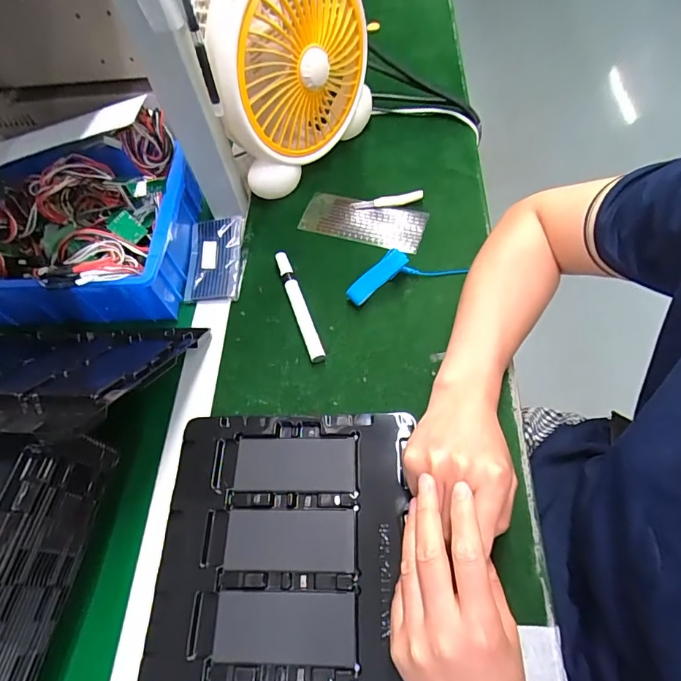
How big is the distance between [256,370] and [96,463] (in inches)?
6.44

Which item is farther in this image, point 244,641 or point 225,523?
point 225,523

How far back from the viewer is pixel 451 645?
0.822 feet

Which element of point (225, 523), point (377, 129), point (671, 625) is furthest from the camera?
point (377, 129)

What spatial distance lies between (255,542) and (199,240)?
1.141ft

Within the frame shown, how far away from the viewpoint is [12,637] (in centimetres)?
28.2

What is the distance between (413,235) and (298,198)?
0.159 metres

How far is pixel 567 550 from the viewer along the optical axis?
38.4 cm

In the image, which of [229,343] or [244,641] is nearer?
[244,641]

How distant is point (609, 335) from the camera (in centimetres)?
53.3

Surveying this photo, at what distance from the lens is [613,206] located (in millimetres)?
340

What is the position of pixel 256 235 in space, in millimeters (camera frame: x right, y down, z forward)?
(-103, -128, 527)

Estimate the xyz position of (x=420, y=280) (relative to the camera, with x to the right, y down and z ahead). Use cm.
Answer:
(8.9, -6.6, 47.9)

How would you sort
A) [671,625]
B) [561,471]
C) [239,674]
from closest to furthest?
1. [671,625]
2. [239,674]
3. [561,471]

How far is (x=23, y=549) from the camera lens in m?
0.288

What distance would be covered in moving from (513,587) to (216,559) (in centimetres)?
24.1

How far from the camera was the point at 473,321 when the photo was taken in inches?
15.70

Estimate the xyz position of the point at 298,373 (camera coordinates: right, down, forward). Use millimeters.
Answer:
(-43, 33, 443)

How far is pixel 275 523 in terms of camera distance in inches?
14.64

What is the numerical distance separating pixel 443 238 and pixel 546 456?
0.265m

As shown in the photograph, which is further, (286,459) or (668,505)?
(286,459)

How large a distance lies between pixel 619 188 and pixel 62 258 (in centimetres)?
52.7

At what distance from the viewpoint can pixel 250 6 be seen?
41.0cm
